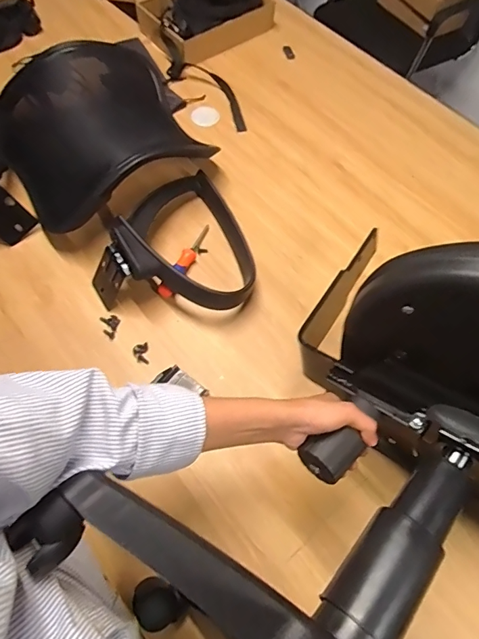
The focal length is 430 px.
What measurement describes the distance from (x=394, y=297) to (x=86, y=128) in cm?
81.3

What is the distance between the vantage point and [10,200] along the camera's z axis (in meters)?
0.832

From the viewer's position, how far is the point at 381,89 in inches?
47.01

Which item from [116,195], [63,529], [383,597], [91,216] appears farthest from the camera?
[116,195]

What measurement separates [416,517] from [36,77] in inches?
42.92

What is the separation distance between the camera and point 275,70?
3.839ft

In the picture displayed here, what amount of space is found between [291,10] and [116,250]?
943mm

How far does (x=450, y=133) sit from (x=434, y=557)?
112.9 centimetres

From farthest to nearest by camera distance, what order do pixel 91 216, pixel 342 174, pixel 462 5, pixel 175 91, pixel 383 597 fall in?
pixel 462 5, pixel 175 91, pixel 342 174, pixel 91 216, pixel 383 597

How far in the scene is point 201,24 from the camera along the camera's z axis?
1.189m

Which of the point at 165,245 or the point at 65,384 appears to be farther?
the point at 165,245

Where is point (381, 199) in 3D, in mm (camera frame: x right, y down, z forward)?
(316, -268, 967)

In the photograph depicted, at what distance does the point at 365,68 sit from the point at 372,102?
113 mm

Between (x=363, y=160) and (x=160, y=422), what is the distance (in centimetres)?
85.3

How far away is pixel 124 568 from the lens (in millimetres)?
621

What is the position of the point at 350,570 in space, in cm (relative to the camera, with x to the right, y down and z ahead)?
(10.5, 23.9, 41.3)

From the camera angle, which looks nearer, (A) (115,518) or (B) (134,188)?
(A) (115,518)

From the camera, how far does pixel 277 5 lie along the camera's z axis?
1.200 meters

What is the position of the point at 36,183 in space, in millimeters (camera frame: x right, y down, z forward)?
(-429, -286, 914)

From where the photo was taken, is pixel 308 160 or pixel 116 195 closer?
pixel 116 195

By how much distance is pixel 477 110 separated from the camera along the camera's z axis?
7.332ft

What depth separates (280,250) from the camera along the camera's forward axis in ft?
2.836

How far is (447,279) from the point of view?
0.390 m
